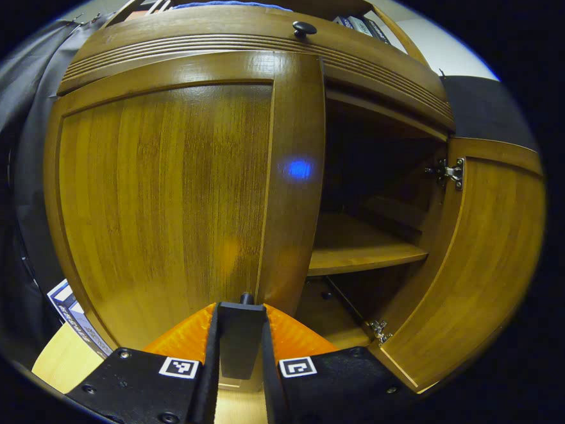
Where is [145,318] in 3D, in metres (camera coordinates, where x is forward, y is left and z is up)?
(0.165, 0.147, -0.141)

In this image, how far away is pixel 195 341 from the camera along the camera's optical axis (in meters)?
0.084

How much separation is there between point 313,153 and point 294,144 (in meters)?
0.013

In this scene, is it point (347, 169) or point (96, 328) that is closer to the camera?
point (96, 328)

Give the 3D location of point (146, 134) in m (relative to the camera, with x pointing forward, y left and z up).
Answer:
(0.121, 0.100, 0.069)

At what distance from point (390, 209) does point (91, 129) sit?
467mm

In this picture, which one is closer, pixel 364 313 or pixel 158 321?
pixel 158 321

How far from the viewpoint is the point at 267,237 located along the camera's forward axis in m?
0.134

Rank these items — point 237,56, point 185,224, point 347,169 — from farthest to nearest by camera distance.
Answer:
point 347,169 > point 185,224 > point 237,56

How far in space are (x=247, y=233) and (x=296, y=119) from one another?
0.098 metres

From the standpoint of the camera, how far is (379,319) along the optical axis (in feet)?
1.149

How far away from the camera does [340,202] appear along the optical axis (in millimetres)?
513

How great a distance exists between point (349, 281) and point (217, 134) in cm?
52.0

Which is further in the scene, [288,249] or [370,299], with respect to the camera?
[370,299]

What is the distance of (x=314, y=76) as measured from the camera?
0.358 feet

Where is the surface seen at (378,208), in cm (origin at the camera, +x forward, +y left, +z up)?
(40.5, -20.5, 0.7)

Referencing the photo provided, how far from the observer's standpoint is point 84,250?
0.132 metres

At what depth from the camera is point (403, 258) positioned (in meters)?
0.252

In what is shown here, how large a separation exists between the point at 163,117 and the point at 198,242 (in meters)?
0.116

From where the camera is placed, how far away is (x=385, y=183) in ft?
1.261

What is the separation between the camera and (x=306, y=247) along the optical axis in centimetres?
13.9

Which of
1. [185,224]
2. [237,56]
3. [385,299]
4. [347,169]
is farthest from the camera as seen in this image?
[347,169]

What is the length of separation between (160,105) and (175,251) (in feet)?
0.449
